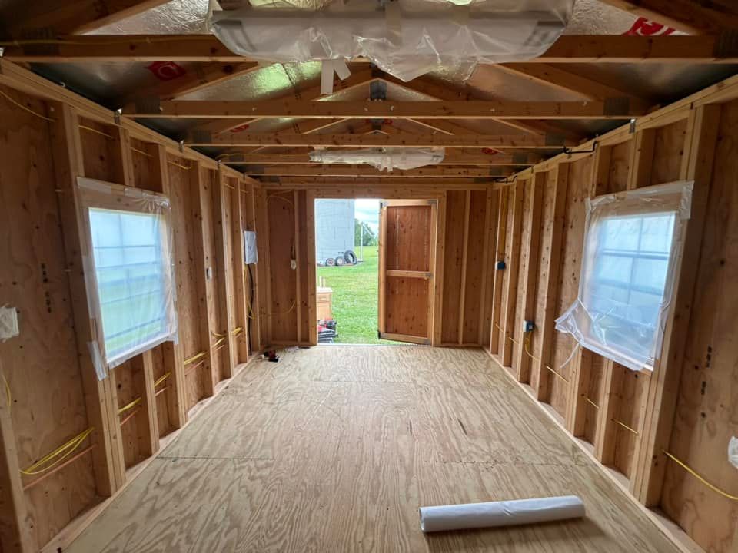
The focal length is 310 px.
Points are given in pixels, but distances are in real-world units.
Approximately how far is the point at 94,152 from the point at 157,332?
4.04ft

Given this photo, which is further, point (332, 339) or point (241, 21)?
point (332, 339)

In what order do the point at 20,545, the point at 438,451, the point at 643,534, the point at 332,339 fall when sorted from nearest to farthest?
the point at 20,545
the point at 643,534
the point at 438,451
the point at 332,339

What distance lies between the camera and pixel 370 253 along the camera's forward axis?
54.3 feet

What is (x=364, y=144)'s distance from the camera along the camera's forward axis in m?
2.60

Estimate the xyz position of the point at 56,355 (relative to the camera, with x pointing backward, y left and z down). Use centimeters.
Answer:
(-163, 167, 42)

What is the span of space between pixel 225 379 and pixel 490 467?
111 inches

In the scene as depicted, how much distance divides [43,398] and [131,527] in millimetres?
863

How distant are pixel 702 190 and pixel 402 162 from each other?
1973 millimetres

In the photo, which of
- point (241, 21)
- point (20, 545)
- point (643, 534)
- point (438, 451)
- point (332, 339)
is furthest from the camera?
point (332, 339)

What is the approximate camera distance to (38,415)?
1538 mm

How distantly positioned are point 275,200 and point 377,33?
3.62 m

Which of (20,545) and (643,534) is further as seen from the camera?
(643,534)

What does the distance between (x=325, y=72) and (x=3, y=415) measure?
6.68ft

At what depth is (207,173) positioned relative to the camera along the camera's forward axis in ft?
10.1

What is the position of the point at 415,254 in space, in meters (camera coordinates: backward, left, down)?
(-4.92, -0.75, -0.35)

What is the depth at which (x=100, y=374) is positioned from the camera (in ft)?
5.70

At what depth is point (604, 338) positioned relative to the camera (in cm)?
213

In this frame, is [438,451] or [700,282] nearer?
[700,282]

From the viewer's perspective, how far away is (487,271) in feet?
14.8

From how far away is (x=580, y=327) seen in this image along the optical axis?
2367 millimetres

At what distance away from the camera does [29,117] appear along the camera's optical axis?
152 centimetres

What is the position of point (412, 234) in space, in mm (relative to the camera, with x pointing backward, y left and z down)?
(-4926, -700, -675)
